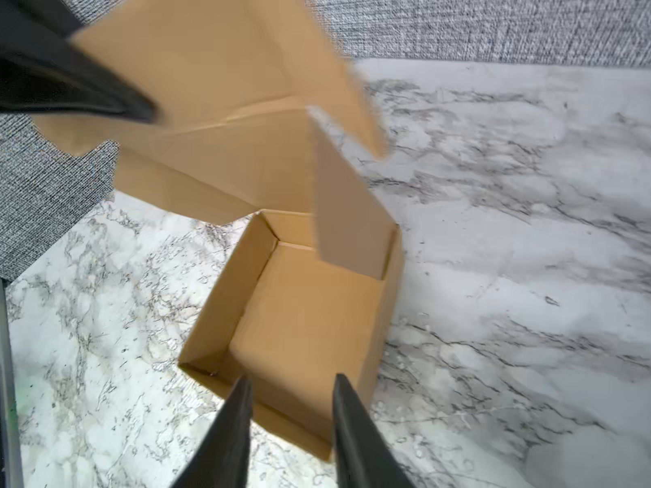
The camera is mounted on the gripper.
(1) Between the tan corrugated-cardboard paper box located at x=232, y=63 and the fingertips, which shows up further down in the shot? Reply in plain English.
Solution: In the shot, the fingertips appear further down.
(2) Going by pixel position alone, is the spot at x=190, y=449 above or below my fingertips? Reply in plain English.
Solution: The spot at x=190, y=449 appears below the fingertips in the frame.
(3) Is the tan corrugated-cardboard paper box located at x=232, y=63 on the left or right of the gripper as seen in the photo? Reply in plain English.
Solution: The side of the gripper that the tan corrugated-cardboard paper box located at x=232, y=63 is on is the left.
